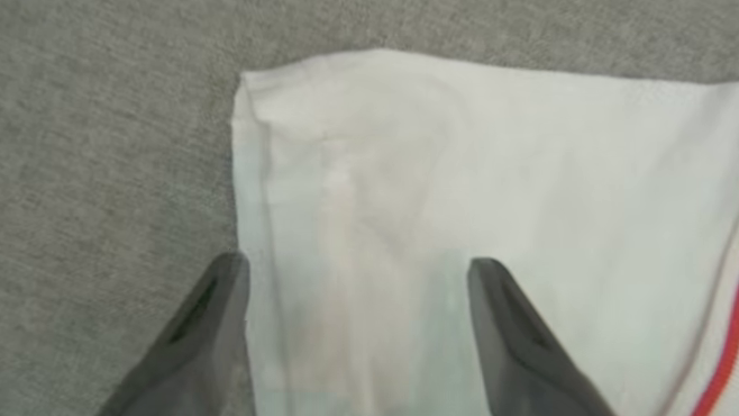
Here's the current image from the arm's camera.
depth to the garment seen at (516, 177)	0.122 meters
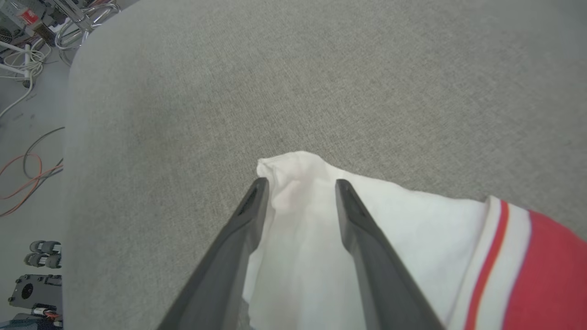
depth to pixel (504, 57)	0.148 meters
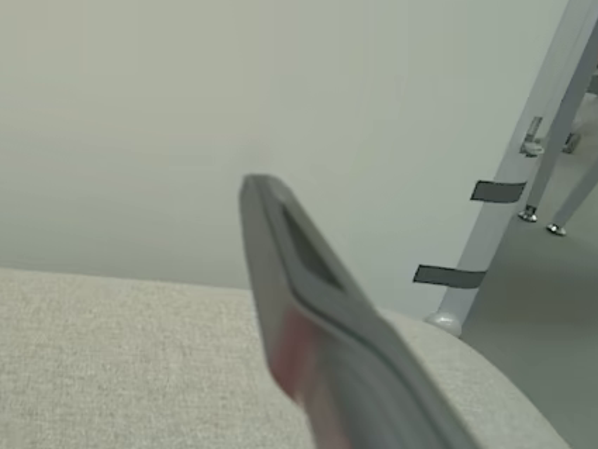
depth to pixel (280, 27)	0.562 meters
